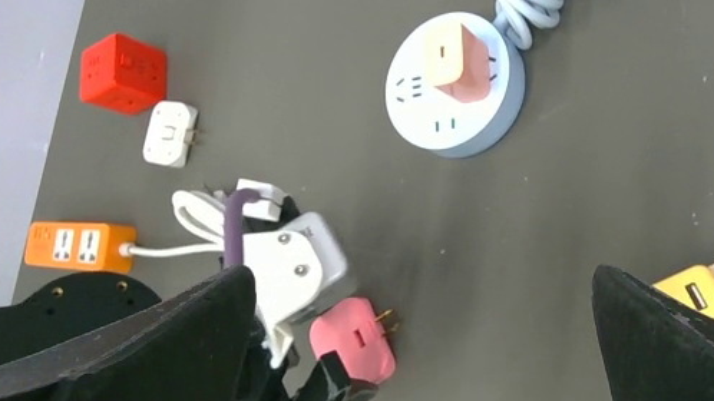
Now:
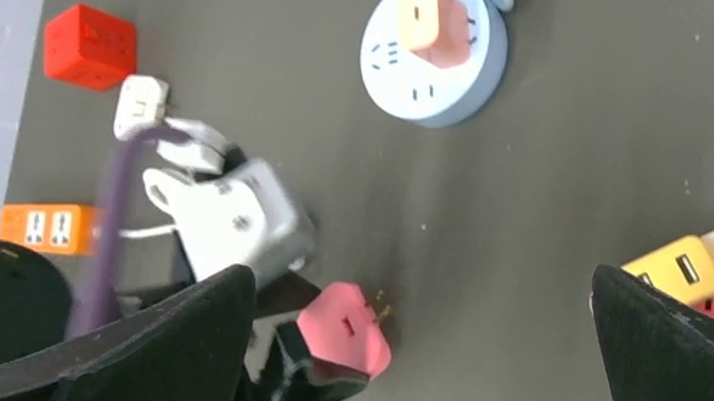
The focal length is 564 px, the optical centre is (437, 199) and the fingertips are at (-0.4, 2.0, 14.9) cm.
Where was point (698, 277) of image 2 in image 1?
[707, 303]
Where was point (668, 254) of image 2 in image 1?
[678, 282]
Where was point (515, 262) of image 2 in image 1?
[526, 285]
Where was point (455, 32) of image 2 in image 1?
[476, 69]
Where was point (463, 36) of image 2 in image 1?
[484, 73]
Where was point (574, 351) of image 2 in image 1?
[576, 365]
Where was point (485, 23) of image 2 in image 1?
[505, 61]
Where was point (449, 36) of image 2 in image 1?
[471, 73]
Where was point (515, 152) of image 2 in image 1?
[531, 183]
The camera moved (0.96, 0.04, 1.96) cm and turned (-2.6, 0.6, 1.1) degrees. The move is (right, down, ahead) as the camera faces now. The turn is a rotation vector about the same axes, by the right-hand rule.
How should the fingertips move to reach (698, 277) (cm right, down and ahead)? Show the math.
Match in image 1: (707, 303)
Lens distortion: small
With the camera's turn undone = (707, 303) rotated by (2.6, -0.6, -1.1) degrees = (700, 271)
Disparity in y = 271 - 277 = -6 px, too small to triangulate
Depth ~ 23.3 cm
Right of the camera = (x - centre x) * depth / focal length = (698 - 437) * 23.3 / 564 = 10.8 cm
Down from the camera = (y - centre y) * depth / focal length = (277 - 199) * 23.3 / 564 = 3.2 cm
From the fingertips = (right, down, depth) - fingertips = (10.8, 3.2, 23.3) - (-0.4, 2.0, 14.9) = (11.2, 1.2, 8.4) cm
Would the fingertips close on that exact spot? no
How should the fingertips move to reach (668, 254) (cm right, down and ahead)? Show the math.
Match in image 1: (678, 282)
Lens distortion: small
With the camera's turn undone = (678, 282) rotated by (2.6, -0.6, -1.1) degrees = (671, 251)
Disparity in x = 671 - 668 = 3 px, too small to triangulate
Depth ~ 24.0 cm
Right of the camera = (x - centre x) * depth / focal length = (668 - 437) * 24.0 / 564 = 9.8 cm
Down from the camera = (y - centre y) * depth / focal length = (254 - 199) * 24.0 / 564 = 2.3 cm
From the fingertips = (right, down, depth) - fingertips = (9.8, 2.3, 24.0) - (-0.4, 2.0, 14.9) = (10.2, 0.3, 9.1) cm
Would the fingertips close on that exact spot? no
